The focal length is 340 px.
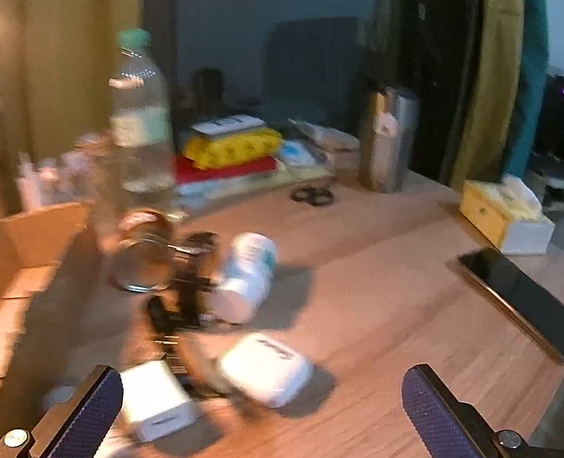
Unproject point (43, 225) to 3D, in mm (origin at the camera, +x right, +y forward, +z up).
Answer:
(-247, 290, 10)

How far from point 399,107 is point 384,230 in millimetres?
181

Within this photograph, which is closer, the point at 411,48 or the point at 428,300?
the point at 428,300

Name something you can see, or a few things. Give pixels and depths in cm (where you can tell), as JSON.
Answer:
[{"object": "white charger cube", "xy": [157, 403], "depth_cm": 15.9}, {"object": "white earbud case", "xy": [267, 370], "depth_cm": 19.3}, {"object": "tipped white pill bottle", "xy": [245, 282], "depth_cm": 24.5}, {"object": "tissue box", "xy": [503, 216], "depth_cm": 35.0}, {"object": "phone", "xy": [525, 304], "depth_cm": 26.3}, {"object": "water bottle", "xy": [141, 128]}]

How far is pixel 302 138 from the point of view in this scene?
61.6cm

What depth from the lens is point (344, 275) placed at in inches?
12.44

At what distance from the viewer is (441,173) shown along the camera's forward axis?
1.075m

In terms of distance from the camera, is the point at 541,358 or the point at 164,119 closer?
the point at 541,358

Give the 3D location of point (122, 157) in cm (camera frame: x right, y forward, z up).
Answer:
(-17.6, 34.5, 8.4)

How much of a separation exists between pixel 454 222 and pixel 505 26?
835 millimetres

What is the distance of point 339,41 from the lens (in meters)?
0.869

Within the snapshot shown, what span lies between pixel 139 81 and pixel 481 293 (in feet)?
1.341

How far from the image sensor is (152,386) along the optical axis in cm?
17.0

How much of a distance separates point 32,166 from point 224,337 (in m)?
0.335

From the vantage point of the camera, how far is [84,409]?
0.072 meters

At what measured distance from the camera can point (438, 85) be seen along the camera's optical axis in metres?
0.944

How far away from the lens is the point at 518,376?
20.2cm
